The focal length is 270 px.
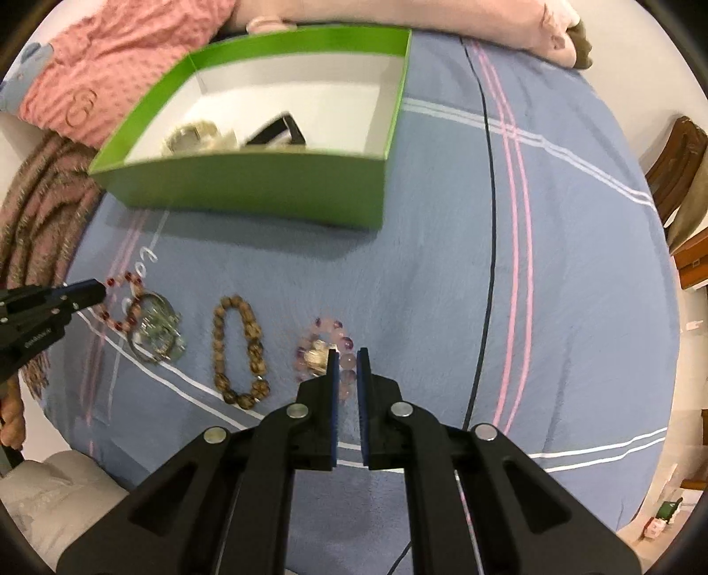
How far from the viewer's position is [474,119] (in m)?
0.223

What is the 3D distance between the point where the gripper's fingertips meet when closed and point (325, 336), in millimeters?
45

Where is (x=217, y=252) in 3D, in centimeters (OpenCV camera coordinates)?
(-10.3, -2.8, 19.3)

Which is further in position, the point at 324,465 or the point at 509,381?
the point at 509,381

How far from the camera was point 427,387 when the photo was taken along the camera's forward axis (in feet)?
0.525

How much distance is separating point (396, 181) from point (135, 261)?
245 millimetres

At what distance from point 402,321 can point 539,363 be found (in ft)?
0.361

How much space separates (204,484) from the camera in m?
0.042

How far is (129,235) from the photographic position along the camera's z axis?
0.204 meters

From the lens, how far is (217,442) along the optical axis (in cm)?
5.7

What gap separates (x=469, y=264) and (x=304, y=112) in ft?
0.689

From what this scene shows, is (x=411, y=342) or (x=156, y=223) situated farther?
(x=156, y=223)

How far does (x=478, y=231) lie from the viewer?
18.8 centimetres

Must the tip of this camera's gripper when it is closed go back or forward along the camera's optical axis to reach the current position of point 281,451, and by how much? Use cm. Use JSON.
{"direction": "back", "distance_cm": 7.2}

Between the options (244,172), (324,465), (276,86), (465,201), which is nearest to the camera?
(324,465)

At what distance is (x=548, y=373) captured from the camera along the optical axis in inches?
6.09

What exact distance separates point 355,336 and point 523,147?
0.251m

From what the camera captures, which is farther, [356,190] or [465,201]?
[465,201]

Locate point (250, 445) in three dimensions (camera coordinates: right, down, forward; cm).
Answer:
(-2.8, 4.4, 6.4)

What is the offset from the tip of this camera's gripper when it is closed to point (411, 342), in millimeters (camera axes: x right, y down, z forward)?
(38, -2, 40)

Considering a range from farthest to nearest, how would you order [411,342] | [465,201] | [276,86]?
[276,86] → [465,201] → [411,342]

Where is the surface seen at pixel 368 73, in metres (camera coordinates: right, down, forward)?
(0.020, -0.231, 0.225)

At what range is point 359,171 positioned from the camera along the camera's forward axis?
0.127 metres

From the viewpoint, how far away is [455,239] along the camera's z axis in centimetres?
18.7

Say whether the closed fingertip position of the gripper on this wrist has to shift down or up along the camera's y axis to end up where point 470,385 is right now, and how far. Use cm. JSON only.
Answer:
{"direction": "down", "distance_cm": 2.7}

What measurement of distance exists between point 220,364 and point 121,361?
115 millimetres

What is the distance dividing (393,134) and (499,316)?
0.450ft
